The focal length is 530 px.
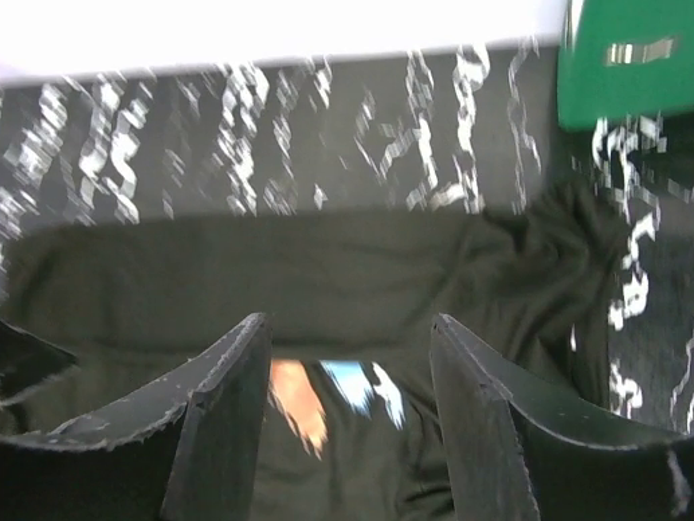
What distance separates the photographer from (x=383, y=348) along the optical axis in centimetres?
43.5

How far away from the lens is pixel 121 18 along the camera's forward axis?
456 millimetres

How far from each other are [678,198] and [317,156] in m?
0.29

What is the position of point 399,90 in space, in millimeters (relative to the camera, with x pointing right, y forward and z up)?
(46, 457, 148)

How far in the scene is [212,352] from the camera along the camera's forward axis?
0.369ft

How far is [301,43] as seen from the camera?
47.4 centimetres

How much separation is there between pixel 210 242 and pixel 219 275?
34mm

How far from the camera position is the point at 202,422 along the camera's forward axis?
0.280 ft

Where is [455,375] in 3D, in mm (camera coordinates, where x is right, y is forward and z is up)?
(23, 113, -25)

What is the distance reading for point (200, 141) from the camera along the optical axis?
1.679ft

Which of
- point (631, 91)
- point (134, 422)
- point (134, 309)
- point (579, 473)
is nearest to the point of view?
point (579, 473)

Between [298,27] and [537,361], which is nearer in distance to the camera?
[537,361]

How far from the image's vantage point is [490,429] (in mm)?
86

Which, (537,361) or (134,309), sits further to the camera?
(134,309)

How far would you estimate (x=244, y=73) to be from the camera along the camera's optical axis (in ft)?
1.66

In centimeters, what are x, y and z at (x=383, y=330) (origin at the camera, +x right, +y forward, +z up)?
(3.0, 43.6, -5.8)

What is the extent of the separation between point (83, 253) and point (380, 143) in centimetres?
32.4

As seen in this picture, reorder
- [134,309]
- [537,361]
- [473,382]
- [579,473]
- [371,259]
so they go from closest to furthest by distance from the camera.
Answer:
[579,473]
[473,382]
[537,361]
[371,259]
[134,309]

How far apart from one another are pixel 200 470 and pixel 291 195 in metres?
0.40

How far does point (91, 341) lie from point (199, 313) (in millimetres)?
126

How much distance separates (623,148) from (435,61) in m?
0.17

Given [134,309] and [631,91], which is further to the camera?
[134,309]

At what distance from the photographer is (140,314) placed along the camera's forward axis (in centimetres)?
51.0
